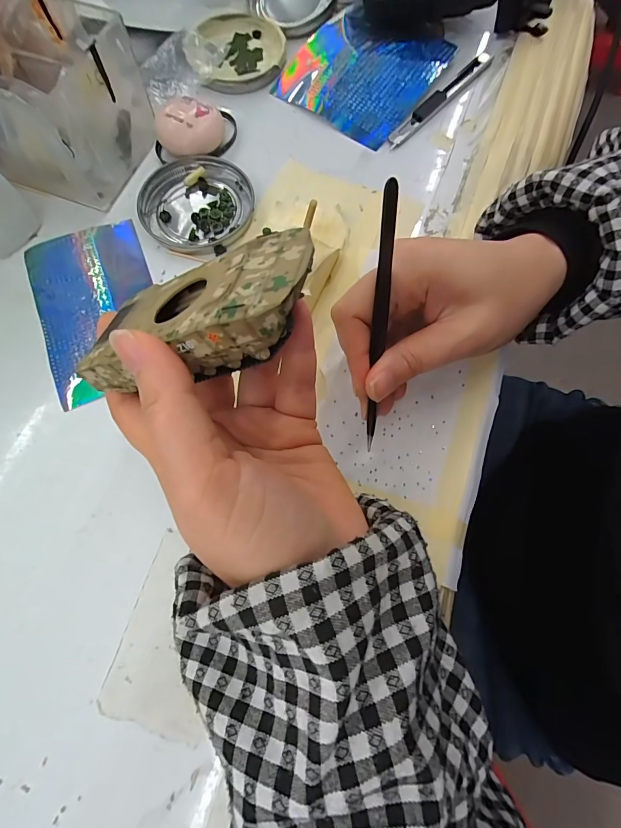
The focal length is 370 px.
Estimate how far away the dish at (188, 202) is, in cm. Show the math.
Opposite edges: (136, 208), (254, 208)
Real size parallel to the image plane ≈ 8.4 cm
Apparent size = 254 - 136 = 118 px
Depth = focal length · real size / apparent size = 370 · 8.4 / 118 = 26.3 cm
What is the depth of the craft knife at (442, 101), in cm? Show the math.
Opposite edges: (389, 143), (491, 55)
Real size parallel to the image plane ≈ 10.8 cm
Apparent size = √((491 - 389)² + (143 - 55)²) = 135 px
Depth = focal length · real size / apparent size = 370 · 10.8 / 135 = 29.6 cm
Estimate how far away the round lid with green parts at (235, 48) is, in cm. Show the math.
Opposite edges: (185, 51), (286, 51)
Real size parallel to the image plane ≈ 8.3 cm
Apparent size = 286 - 185 = 101 px
Depth = focal length · real size / apparent size = 370 · 8.3 / 101 = 30.4 cm
